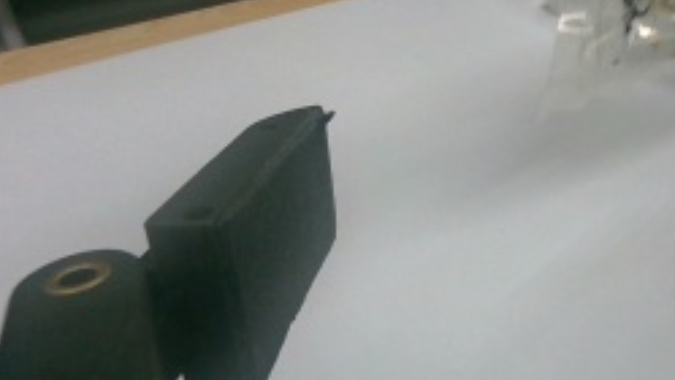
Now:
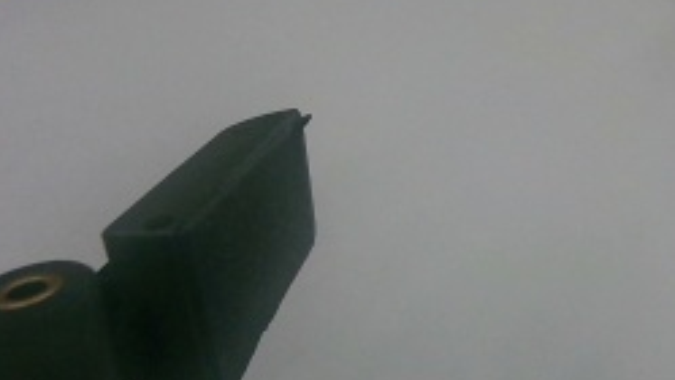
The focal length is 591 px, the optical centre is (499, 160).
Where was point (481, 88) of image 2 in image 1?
[413, 202]
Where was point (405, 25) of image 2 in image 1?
[352, 139]
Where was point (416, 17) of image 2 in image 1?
[363, 130]
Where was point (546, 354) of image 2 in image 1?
out of view
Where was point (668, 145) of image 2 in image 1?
[574, 260]
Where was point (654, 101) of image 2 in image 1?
[568, 217]
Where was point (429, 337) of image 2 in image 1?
out of view
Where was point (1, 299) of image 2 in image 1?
on the gripper
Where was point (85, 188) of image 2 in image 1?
hidden
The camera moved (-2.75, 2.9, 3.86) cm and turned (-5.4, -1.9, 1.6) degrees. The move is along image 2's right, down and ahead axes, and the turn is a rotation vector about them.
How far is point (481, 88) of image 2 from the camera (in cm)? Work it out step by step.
In image 1: (413, 202)
Lens distortion: small
With the camera's turn undone = (413, 202) rotated by (5.4, 1.9, -1.6) degrees = (434, 148)
Shift in y = 148 - 88 = 60 px
Pixels from centre = 148 - 160 = -12 px
Depth = (focal length × move down - pixels from centre × move ahead) / shift = (591 × 2.9 - (-12) × 3.86) / 60 = (1713.9 - (-46.32)) / 60 = 1760.22 / 60 = 29.3 cm
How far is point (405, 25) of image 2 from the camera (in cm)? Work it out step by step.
In image 1: (352, 139)
Lens distortion: small
With the camera's turn undone = (352, 139) rotated by (5.4, 1.9, -1.6) degrees = (370, 87)
Shift in y = 87 - 25 = 62 px
Pixels from centre = 87 - 160 = -73 px
Depth = (focal length × move down - pixels from centre × move ahead) / shift = (591 × 2.9 - (-73) × 3.86) / 62 = (1713.9 - (-281.78)) / 62 = 1995.68 / 62 = 32.2 cm
